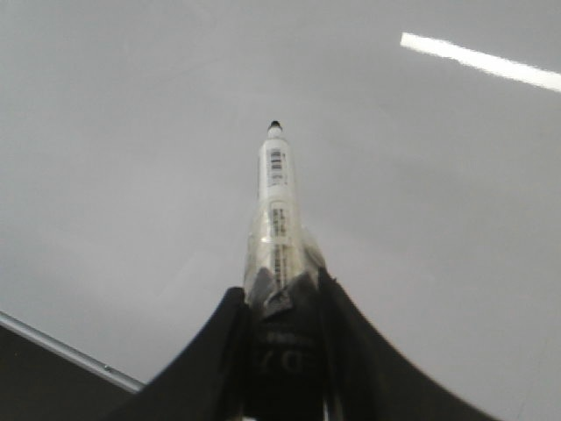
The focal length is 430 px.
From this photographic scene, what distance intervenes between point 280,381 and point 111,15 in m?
0.347

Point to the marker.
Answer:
(278, 211)

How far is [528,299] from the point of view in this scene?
0.993 feet

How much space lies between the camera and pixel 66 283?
442mm

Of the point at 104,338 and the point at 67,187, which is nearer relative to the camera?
the point at 67,187

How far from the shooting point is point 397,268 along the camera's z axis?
0.326m

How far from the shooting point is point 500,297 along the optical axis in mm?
308

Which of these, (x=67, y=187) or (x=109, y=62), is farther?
(x=67, y=187)

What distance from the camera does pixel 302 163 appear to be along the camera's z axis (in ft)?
1.089

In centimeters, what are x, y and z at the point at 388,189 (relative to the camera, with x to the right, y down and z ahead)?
(8.1, -0.8, 31.5)

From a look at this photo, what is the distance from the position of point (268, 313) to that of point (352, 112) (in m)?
0.239

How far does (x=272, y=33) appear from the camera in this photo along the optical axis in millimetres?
316

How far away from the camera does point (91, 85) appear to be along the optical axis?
1.218 ft

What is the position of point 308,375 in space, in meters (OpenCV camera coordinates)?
(0.005, 0.029, 0.073)

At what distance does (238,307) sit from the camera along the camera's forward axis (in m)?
0.100

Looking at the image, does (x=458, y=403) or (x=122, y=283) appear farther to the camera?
(x=122, y=283)

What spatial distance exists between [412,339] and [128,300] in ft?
0.864

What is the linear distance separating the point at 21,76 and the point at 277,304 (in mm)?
395
